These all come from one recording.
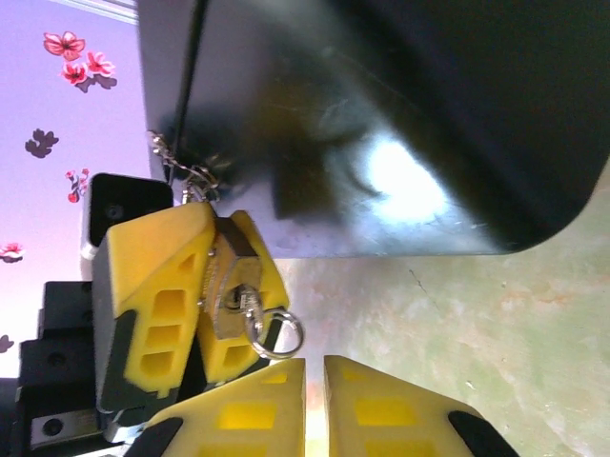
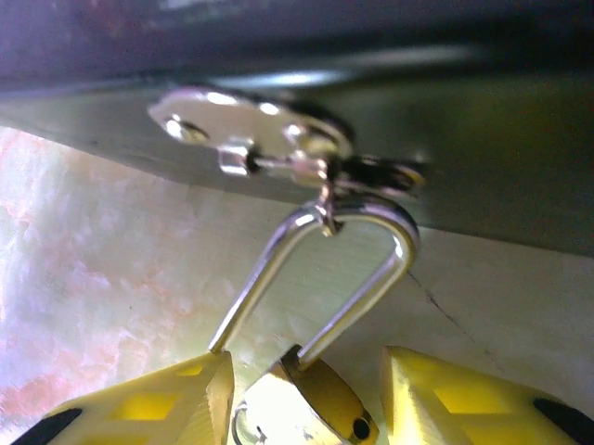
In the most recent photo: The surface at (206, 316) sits 5 inches from the camera.
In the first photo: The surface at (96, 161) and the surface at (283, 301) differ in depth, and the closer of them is the surface at (283, 301).
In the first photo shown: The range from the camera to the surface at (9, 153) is 27 inches.
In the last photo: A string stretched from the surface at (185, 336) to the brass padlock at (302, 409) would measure 3 inches.
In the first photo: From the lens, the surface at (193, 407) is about 3 inches away.
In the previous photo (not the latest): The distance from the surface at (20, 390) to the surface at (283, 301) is 4 inches.
